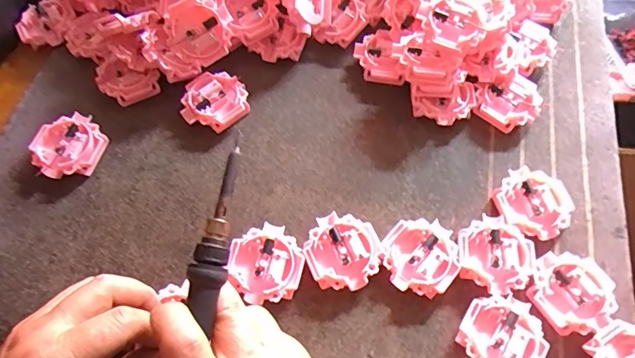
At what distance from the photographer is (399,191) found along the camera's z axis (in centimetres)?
35.2

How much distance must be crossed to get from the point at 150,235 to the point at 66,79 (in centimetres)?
17.1

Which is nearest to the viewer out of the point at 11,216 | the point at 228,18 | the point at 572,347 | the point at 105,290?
the point at 105,290

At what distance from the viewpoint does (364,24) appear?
41.0 cm

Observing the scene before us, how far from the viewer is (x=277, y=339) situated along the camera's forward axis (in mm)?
269

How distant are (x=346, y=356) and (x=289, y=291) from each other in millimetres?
57

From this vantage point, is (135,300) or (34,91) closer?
(135,300)

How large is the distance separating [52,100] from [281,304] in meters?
0.27

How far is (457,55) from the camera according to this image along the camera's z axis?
1.181 ft

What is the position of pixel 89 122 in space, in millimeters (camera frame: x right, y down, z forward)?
(-182, -45, 359)

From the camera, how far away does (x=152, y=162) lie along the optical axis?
35.7 cm

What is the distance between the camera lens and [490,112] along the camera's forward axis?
14.66 inches

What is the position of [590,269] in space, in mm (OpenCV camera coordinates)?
(189, 63, 313)

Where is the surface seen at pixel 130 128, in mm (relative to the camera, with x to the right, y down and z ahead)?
(-156, -42, 375)

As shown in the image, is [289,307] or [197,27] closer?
[289,307]

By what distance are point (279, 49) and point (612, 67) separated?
46.3 cm

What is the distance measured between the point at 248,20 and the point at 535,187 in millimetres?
271

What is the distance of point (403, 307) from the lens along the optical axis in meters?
0.31

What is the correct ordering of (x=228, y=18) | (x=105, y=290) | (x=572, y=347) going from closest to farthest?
(x=105, y=290) < (x=572, y=347) < (x=228, y=18)

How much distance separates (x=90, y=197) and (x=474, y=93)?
320 mm

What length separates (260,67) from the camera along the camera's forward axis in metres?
0.40

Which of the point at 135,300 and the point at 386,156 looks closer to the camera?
the point at 135,300

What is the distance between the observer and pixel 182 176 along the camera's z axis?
0.36 metres
